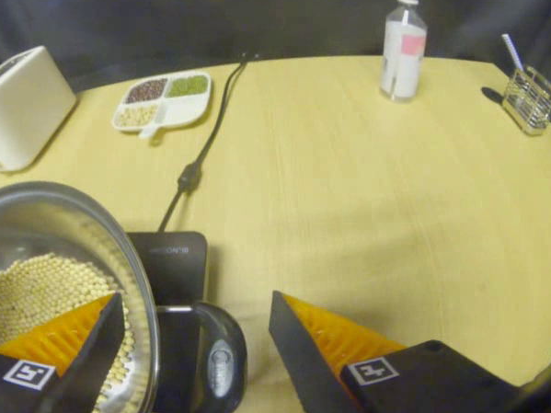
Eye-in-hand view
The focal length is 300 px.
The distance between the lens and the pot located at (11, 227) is 18.3cm.
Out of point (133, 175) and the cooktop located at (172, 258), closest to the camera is the cooktop located at (172, 258).
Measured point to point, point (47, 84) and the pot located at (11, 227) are 31.7cm apart.
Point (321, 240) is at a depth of 28.5cm.
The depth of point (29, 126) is 30.8cm.
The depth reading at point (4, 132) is 26.5cm.
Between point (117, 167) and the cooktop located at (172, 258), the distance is 19.7cm.
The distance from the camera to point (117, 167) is 33.7cm.
